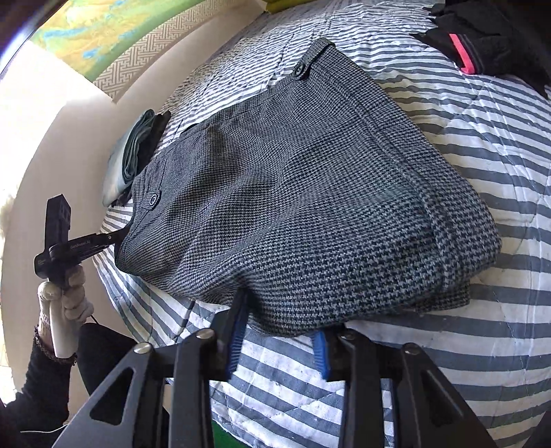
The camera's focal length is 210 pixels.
### depth of the spot at pixel (145, 258)
Measure in cm. Digits only.
21.2

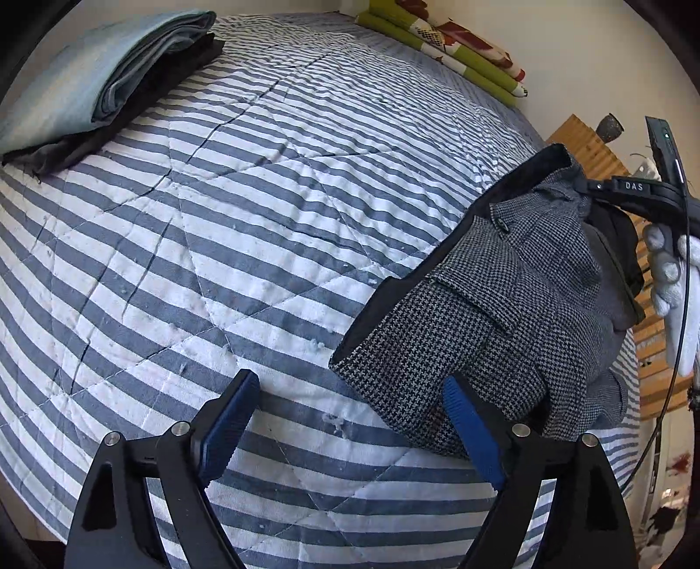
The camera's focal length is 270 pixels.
### depth of the spot at pixel (238, 138)
Measure in cm. Digits only.
17.5

